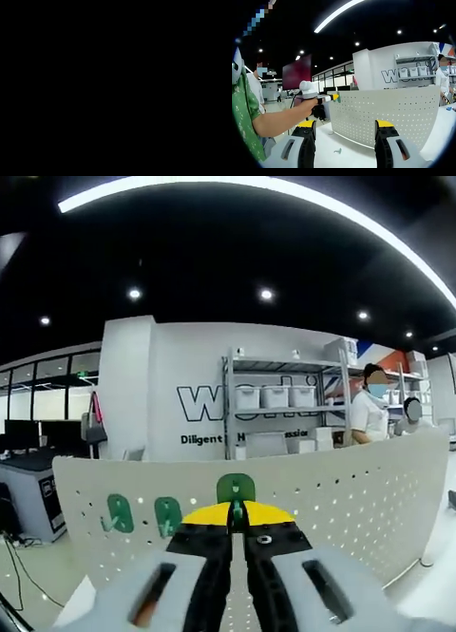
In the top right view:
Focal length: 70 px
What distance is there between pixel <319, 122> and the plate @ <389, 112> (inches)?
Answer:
The plate @ <389, 112> lies at a distance from pixel <319, 122> of about 99.1 in.
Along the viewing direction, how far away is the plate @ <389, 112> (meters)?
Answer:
The z-distance from the camera to the plate @ <389, 112> is 0.271 m.
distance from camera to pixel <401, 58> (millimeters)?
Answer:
In this image, the depth of pixel <401, 58> is roughly 1467 mm.
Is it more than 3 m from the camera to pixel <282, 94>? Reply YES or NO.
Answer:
YES.
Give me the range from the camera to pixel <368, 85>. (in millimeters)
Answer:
Pixel <368, 85> has a depth from the camera of 2585 mm.
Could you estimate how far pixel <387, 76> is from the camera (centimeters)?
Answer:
Pixel <387, 76> has a depth from the camera of 231.6 cm.
